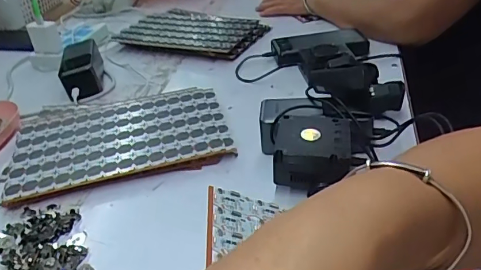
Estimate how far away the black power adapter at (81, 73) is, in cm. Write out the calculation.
Endpoints: (80, 41), (80, 99)
Physical size ≈ 9.9 cm
Size in the image = 99 - 41 = 58 px
Focal length ≈ 430 px
Distance = focal length × physical size / size in the image = 430 × 9.9 / 58 = 73.4 cm
